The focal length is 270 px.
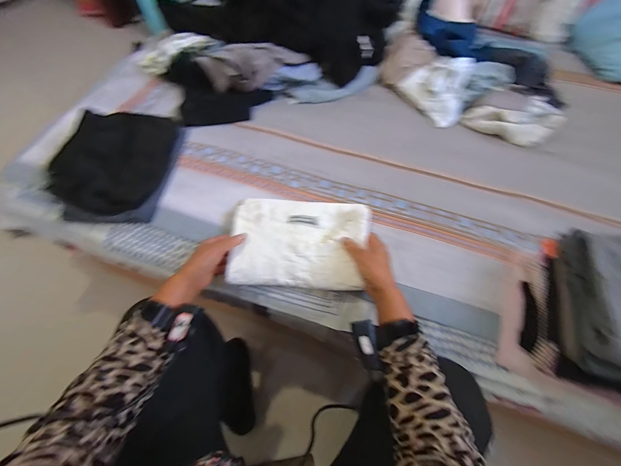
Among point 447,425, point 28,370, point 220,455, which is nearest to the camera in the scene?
point 220,455

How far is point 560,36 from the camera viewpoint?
3.086ft

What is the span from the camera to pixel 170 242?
0.568 meters

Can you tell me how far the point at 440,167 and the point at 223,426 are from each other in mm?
858

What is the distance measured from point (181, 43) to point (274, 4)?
0.980ft

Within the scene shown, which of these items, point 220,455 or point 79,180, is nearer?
point 220,455

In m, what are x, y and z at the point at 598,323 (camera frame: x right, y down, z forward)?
(0.385, 0.121, 0.362)

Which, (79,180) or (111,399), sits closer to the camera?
(111,399)

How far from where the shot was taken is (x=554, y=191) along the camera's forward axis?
59.5 cm

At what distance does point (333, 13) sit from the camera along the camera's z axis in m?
0.692

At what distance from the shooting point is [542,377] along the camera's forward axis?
0.428 m

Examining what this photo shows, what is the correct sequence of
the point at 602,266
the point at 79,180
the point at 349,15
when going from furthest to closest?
the point at 349,15, the point at 79,180, the point at 602,266

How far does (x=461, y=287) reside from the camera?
0.512 m

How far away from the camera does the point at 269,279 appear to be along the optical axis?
510mm

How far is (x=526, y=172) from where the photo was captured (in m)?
0.636

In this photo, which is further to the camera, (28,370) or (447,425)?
(28,370)

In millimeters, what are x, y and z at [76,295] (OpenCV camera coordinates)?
(-993, 263, 1152)

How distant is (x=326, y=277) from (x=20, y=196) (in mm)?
719

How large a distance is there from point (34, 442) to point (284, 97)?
0.795m

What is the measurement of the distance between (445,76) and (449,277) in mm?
576

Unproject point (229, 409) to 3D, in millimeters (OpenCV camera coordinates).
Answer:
(-211, 457, 704)

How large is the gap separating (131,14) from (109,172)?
1.982 metres

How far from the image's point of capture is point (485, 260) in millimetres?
511
